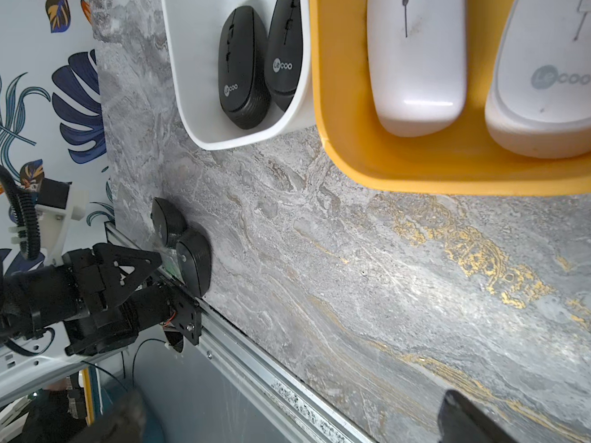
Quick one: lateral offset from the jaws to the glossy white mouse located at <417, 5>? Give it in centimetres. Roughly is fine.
6 cm to the right
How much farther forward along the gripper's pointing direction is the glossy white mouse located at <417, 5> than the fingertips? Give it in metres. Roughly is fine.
Roughly 0.14 m
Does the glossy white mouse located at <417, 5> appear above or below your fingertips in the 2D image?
Above
